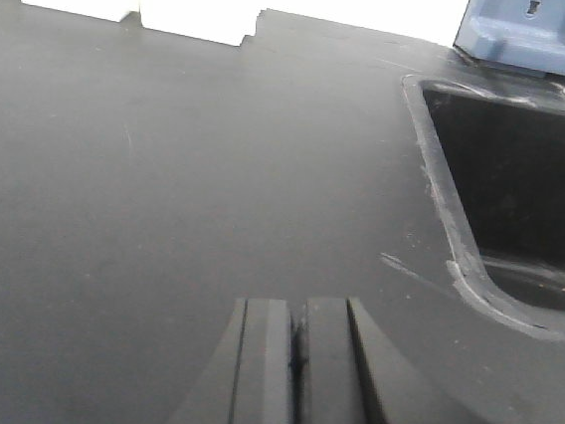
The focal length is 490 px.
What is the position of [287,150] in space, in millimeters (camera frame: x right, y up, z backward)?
(5, 57, -459)

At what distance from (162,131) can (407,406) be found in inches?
15.87

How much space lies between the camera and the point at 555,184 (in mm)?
753

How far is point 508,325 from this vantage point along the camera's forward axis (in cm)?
31.6

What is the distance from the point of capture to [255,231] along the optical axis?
1.159 ft

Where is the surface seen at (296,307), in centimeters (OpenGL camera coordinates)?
(0.9, -5.8, -29.9)

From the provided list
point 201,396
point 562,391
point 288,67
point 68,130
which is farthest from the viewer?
point 288,67

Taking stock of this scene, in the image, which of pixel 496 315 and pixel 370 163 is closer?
pixel 496 315

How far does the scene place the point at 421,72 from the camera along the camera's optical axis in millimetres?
711

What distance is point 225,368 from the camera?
0.303ft

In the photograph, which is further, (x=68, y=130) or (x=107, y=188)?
(x=68, y=130)

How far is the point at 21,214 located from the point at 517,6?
79.1cm

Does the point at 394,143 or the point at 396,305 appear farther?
the point at 394,143

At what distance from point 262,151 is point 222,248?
0.142 metres

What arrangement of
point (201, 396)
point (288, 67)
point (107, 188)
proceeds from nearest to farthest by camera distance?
1. point (201, 396)
2. point (107, 188)
3. point (288, 67)

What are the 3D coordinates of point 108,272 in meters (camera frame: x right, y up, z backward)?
(-0.103, -0.036, -0.298)

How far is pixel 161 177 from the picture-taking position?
388 millimetres

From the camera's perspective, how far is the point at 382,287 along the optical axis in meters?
0.328

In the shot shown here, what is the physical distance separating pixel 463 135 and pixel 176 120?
446 millimetres

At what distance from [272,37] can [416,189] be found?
38.9cm

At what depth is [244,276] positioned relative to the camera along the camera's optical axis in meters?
0.314

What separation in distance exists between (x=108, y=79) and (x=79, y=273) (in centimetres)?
28.7

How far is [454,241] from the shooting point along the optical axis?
0.381 m
